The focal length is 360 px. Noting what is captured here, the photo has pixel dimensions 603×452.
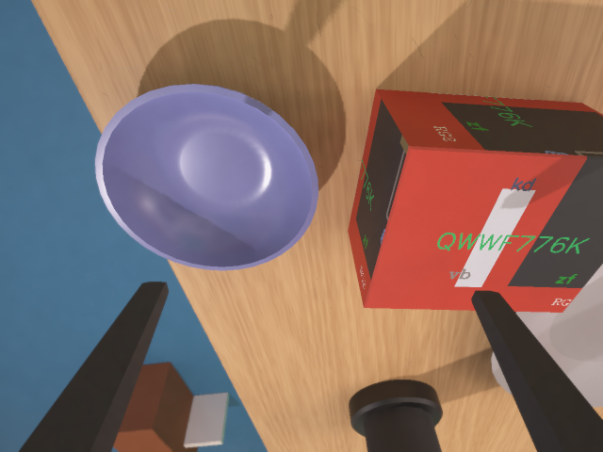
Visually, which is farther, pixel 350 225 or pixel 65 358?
pixel 65 358

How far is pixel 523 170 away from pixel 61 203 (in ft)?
4.229

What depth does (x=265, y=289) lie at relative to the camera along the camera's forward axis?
258 mm

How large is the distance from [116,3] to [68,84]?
94.5 cm

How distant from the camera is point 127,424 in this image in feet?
4.859

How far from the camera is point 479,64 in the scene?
167 mm

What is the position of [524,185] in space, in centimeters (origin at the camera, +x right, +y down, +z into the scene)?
(8.3, -1.5, 13.5)

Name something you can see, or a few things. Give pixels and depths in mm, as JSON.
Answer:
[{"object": "box", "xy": [477, 201], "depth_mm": 140}, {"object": "bowl", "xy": [206, 177], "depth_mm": 195}]

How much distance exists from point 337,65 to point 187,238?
4.75 inches

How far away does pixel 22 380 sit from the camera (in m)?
1.750

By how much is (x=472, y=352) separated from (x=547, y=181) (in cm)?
23.0

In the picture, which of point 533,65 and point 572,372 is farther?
point 572,372

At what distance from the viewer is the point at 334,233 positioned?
0.746 ft

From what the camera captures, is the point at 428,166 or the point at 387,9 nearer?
the point at 428,166

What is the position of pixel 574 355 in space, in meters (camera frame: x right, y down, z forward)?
(0.238, 0.113, 0.317)

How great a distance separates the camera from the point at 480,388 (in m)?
0.357

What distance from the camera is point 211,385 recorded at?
6.007 ft

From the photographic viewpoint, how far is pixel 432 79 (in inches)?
6.71
